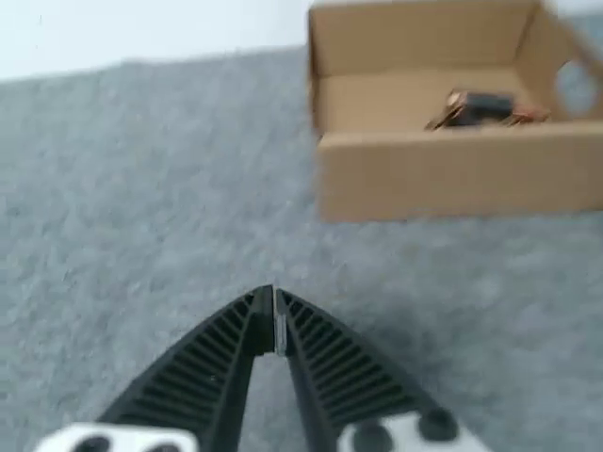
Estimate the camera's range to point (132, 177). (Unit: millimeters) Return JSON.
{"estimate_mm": 316}
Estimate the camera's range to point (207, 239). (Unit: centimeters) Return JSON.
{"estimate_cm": 27}
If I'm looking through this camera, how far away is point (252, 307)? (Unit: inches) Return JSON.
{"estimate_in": 5}
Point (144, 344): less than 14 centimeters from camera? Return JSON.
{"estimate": false}
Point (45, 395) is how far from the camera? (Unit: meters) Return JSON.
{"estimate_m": 0.21}
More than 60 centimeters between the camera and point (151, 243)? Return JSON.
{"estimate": false}
